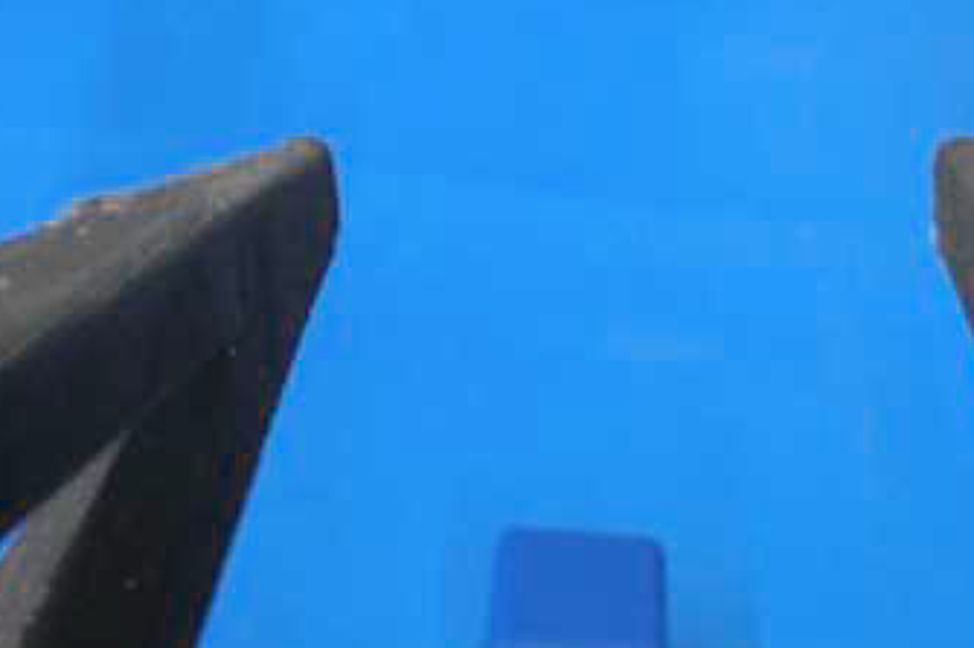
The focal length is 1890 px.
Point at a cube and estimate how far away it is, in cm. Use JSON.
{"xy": [574, 623], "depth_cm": 42.3}
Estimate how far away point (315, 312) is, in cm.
55.3
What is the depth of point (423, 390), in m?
0.534
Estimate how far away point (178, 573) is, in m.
0.128
